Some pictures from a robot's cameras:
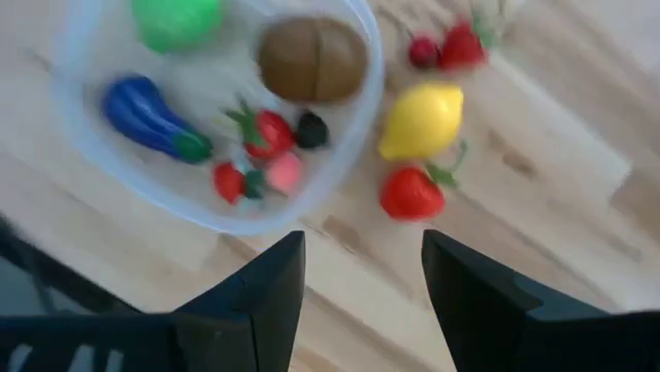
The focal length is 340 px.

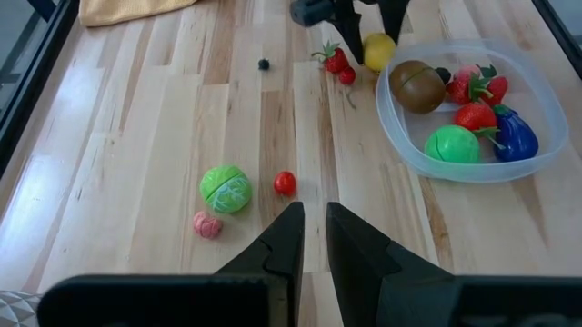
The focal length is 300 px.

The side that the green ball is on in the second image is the right.
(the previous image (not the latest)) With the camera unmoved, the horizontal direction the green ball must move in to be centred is right.
